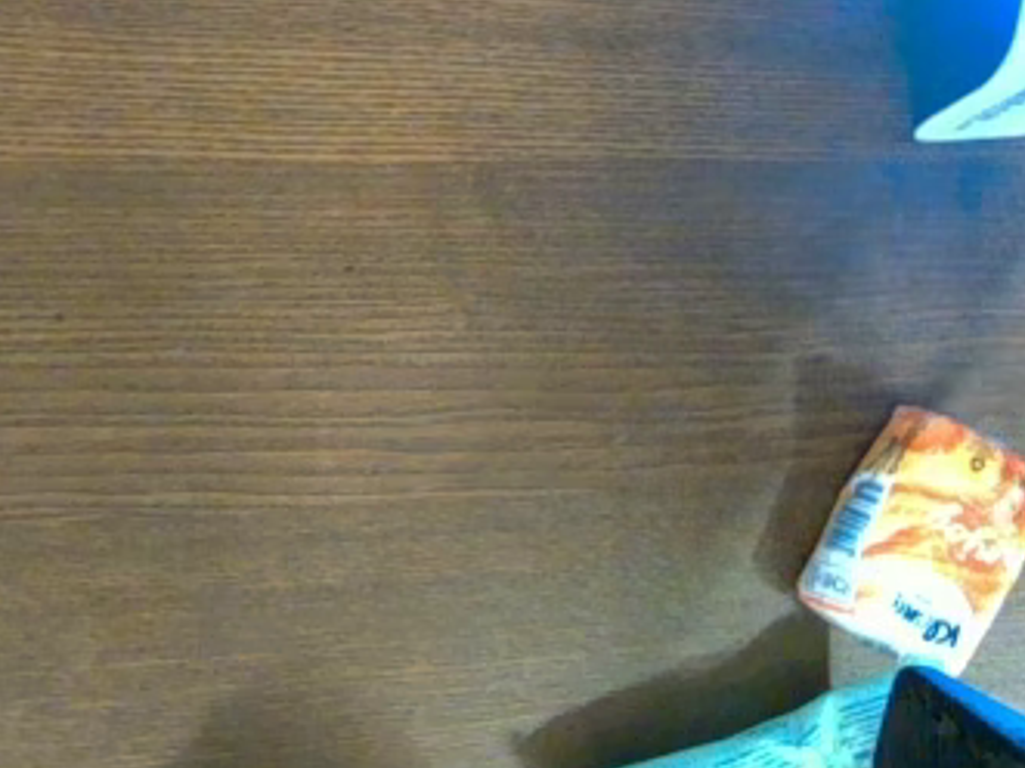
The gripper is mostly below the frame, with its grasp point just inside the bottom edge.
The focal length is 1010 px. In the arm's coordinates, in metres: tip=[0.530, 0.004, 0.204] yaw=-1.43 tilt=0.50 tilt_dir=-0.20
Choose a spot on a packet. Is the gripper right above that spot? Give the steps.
Packet: pixel (949, 503)
Where the gripper would land: (261, 495)
Error right in the image ≈ 0.217 m
Error up in the image ≈ -0.001 m
Image right, in the arm's axes = (cos(yaw), sin(yaw)) = (cos(-1.43), sin(-1.43)) = (0.140, -0.990)
Image up, in the arm's axes = (-sin(yaw), cos(yaw)) = (0.990, 0.140)
Move = error right · image right + error up · image up = 0.217 · (0.140, -0.990) + (-0.001) · (0.990, 0.140) = (0.029, -0.215) m
Goal = tip + move = (0.530, 0.004) + (0.029, -0.215) = (0.559, -0.211) m
Length of the move = √(0.029² + (-0.215)²) = 0.217 m
Lined up (within 0.02 m)? 0.217 ≥ 0.02, so no
